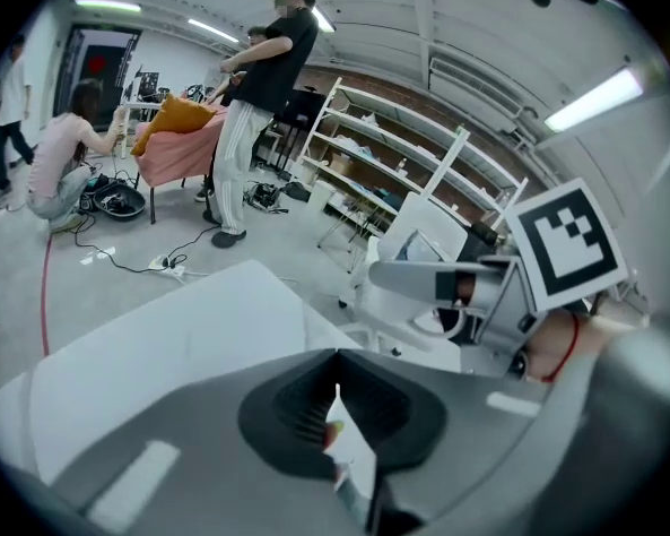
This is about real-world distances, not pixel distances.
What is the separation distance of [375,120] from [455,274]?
10.886ft

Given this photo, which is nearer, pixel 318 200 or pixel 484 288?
pixel 484 288

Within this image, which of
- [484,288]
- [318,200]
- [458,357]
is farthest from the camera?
[318,200]

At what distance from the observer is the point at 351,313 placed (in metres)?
1.112

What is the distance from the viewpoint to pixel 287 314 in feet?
1.338

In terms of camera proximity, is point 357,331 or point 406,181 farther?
point 406,181

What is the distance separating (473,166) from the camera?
190.6 cm

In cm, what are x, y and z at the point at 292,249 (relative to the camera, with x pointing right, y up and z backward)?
(-36.0, 15.6, -139.6)

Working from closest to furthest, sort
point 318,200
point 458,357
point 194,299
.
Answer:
point 194,299, point 458,357, point 318,200

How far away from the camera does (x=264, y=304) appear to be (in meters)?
0.396

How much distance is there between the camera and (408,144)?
5.823 feet

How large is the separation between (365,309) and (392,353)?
61.3 cm

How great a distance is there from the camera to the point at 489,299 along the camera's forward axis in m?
0.085

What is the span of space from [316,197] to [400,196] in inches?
52.27

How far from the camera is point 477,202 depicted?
2076 millimetres

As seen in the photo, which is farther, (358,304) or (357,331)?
(357,331)

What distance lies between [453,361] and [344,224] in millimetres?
2141

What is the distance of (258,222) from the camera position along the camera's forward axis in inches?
57.43

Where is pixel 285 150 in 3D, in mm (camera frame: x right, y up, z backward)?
(-1002, 2358, -2943)

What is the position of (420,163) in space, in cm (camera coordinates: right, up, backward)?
(134.6, 163.1, -224.1)

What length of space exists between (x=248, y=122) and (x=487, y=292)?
45.31 inches

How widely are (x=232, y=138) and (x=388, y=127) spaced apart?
2621 millimetres

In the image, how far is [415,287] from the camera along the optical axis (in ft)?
0.397
